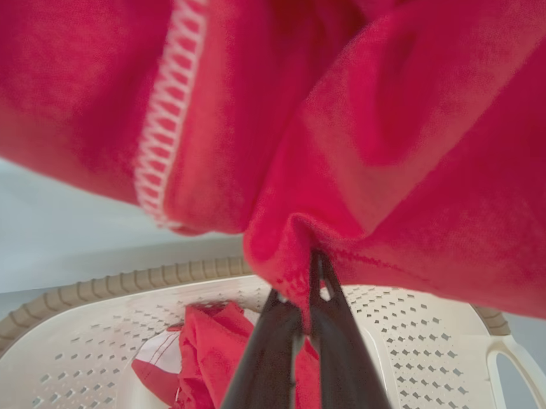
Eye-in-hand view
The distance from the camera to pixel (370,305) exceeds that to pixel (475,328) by 7 cm.
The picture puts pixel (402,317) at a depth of 22 cm.
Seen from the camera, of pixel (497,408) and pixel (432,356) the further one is pixel (432,356).
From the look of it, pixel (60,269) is 20 cm from the camera.
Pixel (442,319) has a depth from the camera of 19 cm.
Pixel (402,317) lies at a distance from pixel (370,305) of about 3 cm.
